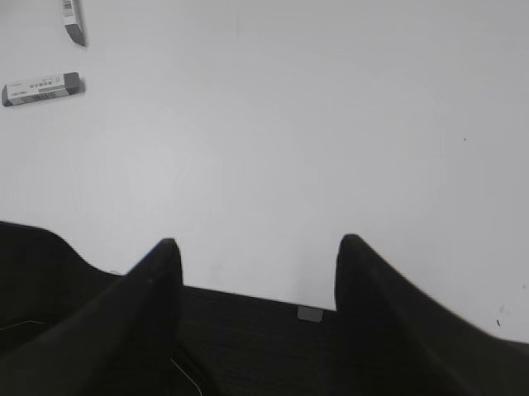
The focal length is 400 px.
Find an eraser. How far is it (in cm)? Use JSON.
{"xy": [58, 86], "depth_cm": 33.3}
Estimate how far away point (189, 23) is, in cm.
37.2
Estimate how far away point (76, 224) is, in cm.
30.7
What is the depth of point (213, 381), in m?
0.88
